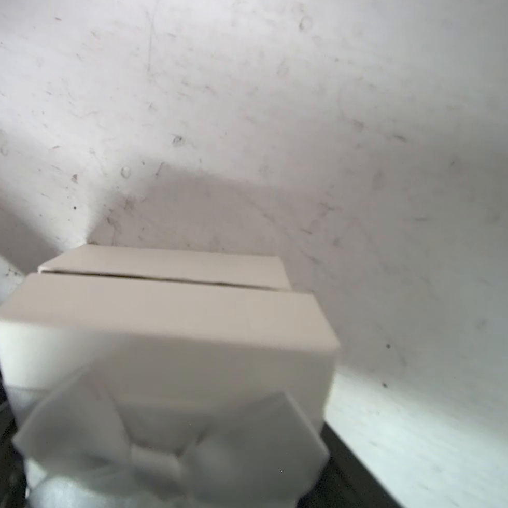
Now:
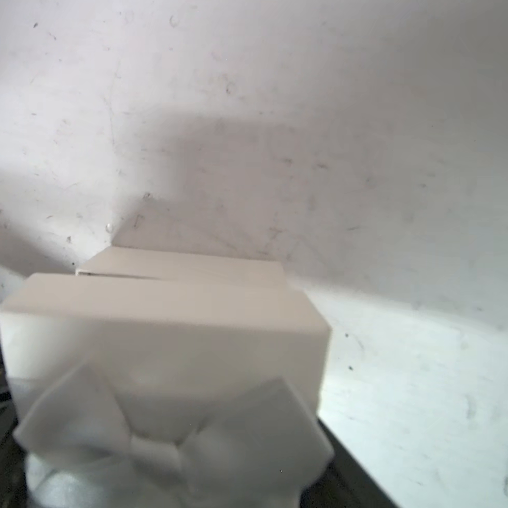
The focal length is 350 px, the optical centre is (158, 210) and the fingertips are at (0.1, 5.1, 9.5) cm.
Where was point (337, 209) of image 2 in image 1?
[407, 193]
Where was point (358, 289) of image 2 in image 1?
[412, 293]
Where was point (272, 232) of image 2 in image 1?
[323, 208]
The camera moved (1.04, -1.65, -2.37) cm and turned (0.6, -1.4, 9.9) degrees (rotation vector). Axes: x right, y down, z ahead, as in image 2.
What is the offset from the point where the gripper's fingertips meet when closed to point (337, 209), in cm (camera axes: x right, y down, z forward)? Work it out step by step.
Same point in image 1: (407, 193)
Lens distortion: small
Without the rotation = (407, 193) rotated by (-0.6, 1.4, -9.9) degrees = (413, 152)
Parallax in x = 413 - 337 = 76 px
Pixels from centre = 413 - 158 = 255 px
Depth = (focal length × move right - pixels from centre × move ahead) / parallax = (350 × 1.04 - 255 × (-2.37)) / 76 = (364 - (-604.35)) / 76 = 968.35 / 76 = 12.7 cm
Right of the camera = (x - centre x) × depth / focal length = (337 - 158) × 12.7 / 350 = 6.5 cm
Down from the camera = (y - centre y) × depth / focal length = (209 - 210) × 12.7 / 350 = 0.0 cm
From the fingertips = (right, down, depth) - fingertips = (6.5, 0.0, 12.7) - (0.1, 5.1, 9.5) = (6.4, -5.1, 3.2) cm
If I closed now, would that point be between the fingertips? no
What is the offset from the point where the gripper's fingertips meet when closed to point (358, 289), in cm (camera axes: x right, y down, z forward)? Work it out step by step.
Same point in image 1: (412, 293)
Lens distortion: small
Without the rotation = (412, 293) rotated by (-0.6, 1.4, -9.9) degrees = (437, 252)
Parallax in x = 437 - 358 = 79 px
Pixels from centre = 437 - 158 = 279 px
Depth = (focal length × move right - pixels from centre × move ahead) / parallax = (350 × 1.04 - 279 × (-2.37)) / 79 = (364 - (-661.23)) / 79 = 1025.23 / 79 = 13.0 cm
Right of the camera ≈ 7.5 cm
Down from the camera ≈ 2.7 cm
From the fingertips = (right, down, depth) - fingertips = (7.5, 2.7, 13.0) - (0.1, 5.1, 9.5) = (7.4, -2.4, 3.5) cm
If I closed now, would that point be between the fingertips? no
